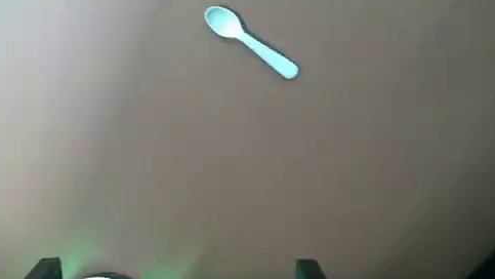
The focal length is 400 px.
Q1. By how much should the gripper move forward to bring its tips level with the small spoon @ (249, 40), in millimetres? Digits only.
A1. 395

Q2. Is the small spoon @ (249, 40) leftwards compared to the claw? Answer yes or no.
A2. No.

